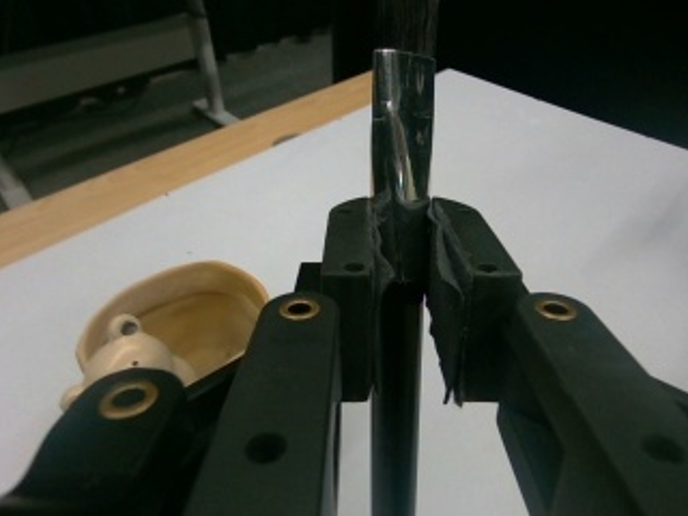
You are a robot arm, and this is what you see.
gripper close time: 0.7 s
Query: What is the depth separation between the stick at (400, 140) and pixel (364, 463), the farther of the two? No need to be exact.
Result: 15 cm
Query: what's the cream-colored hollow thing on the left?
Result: a bowl-like container
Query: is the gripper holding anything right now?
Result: Yes, it has a dark-handled brush upright between its jaws.
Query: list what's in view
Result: A black gripper, a brush with a shiny metal ferrule, a cream bowl-like container with a small animal-like figure, and a white-topped table with a wooden edge.
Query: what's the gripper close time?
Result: 0.7 s
